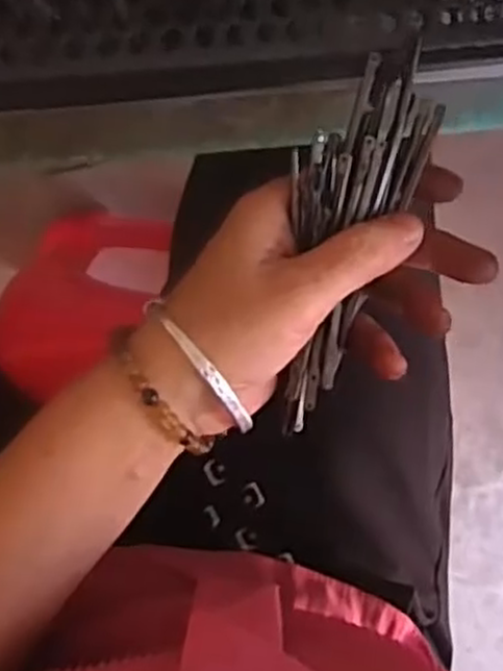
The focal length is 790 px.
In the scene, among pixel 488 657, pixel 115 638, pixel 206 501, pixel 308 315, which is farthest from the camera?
pixel 488 657

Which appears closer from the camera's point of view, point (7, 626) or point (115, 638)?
point (7, 626)

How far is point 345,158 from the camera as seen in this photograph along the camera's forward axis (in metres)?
0.284

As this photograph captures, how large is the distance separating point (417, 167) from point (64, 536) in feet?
0.633

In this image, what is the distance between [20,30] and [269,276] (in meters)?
0.130

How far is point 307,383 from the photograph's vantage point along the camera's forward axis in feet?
1.000

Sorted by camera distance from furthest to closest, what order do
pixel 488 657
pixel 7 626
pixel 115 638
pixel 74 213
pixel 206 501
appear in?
pixel 488 657 > pixel 74 213 > pixel 206 501 > pixel 115 638 > pixel 7 626

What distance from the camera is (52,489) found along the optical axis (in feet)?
0.951

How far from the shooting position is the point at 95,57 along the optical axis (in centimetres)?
28.8

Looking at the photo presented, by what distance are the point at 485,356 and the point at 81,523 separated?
0.824 metres

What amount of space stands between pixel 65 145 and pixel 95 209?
603 mm

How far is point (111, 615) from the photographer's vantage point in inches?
14.25

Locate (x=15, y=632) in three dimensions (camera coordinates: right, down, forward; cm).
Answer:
(-9.1, 11.4, 31.6)

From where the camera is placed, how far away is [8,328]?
0.569 m

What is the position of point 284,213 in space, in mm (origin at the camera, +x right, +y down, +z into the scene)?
(12, -45, 286)

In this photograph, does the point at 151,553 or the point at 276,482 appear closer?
the point at 151,553

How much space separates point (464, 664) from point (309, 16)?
108.3 centimetres

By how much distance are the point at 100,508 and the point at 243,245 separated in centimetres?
11.4

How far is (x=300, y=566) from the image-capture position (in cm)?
40.2

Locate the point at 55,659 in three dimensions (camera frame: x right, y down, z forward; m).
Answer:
(-0.084, 0.139, 0.352)

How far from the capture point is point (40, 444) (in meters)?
0.289

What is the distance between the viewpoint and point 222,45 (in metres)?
0.287

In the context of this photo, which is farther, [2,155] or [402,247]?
[2,155]
